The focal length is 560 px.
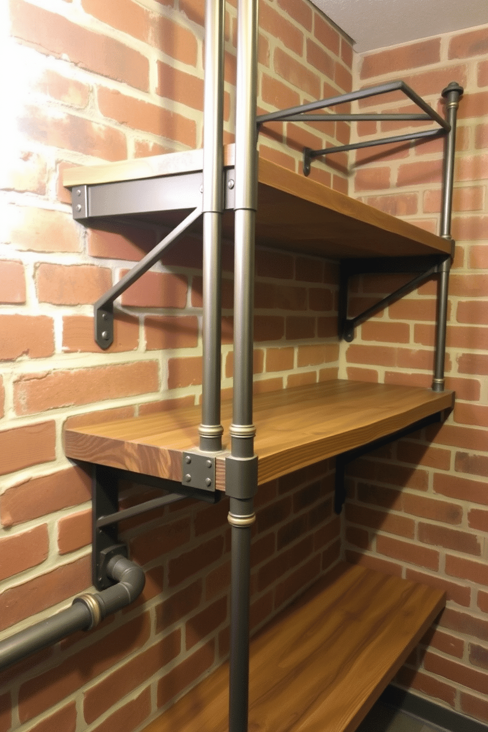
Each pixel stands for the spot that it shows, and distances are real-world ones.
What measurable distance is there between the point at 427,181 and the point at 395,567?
3.86 feet

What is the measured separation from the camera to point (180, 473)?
779 millimetres

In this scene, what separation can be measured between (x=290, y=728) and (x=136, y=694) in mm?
312

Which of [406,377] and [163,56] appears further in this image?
[406,377]

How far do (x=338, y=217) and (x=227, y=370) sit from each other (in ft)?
1.49

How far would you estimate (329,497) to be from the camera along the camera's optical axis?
178cm

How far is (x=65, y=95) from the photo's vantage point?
887mm

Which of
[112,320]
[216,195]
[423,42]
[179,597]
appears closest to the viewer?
[216,195]

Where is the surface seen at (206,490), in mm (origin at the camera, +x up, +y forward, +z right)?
(-171, 767, -52)

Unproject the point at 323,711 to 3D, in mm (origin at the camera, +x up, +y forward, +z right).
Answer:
(-708, 1141, 164)

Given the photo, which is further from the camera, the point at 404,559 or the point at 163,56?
the point at 404,559

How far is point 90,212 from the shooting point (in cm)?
90

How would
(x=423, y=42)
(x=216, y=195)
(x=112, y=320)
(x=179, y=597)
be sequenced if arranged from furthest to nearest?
(x=423, y=42), (x=179, y=597), (x=112, y=320), (x=216, y=195)

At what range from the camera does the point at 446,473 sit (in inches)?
64.5

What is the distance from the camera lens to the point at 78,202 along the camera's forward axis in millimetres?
903

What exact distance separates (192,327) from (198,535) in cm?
46

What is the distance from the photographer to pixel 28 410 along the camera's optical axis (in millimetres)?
863

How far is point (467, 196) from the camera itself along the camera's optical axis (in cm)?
154

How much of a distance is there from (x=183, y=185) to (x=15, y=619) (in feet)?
2.32

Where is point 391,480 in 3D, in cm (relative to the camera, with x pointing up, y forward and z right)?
(-36, 175, 46)

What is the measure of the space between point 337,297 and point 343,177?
37 centimetres

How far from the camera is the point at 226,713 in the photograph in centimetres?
113

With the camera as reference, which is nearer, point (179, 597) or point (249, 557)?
point (249, 557)
